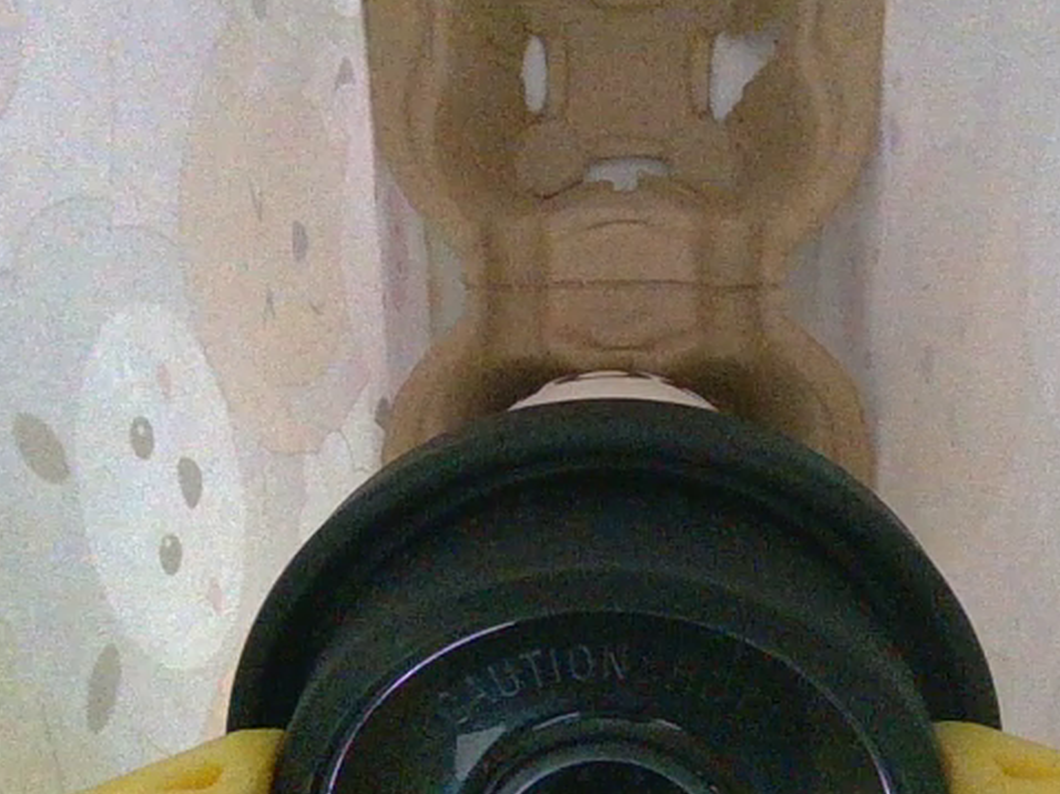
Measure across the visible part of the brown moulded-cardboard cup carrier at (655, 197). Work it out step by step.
True size ≈ 9.6 cm
Endpoints: (409, 197), (841, 197)
Size in the image = 841 - 409 = 432 px
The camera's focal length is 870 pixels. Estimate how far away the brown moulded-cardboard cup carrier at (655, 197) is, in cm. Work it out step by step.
Depth = focal length * true size / size in the image = 870 * 9.6 / 432 = 19.3 cm
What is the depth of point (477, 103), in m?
0.196
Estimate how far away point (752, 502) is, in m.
0.090
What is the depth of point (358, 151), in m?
0.178
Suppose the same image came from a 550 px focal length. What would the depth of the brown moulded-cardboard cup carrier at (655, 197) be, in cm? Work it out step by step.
Depth = focal length * true size / size in the image = 550 * 9.6 / 432 = 12.2 cm
